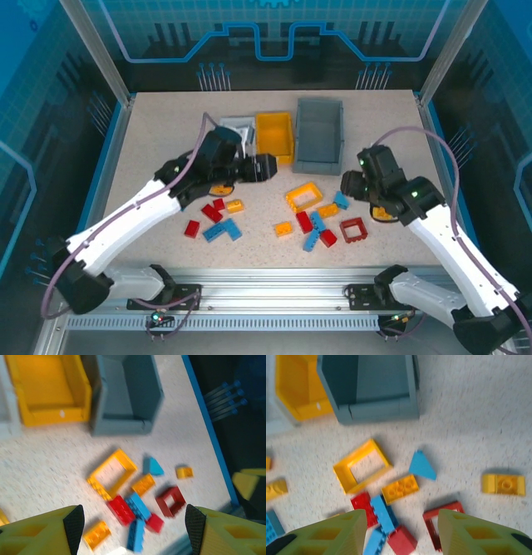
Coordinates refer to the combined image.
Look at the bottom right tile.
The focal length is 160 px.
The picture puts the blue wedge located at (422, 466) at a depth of 275 mm.
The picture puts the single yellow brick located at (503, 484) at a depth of 254 mm.
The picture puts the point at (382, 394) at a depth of 347 mm.
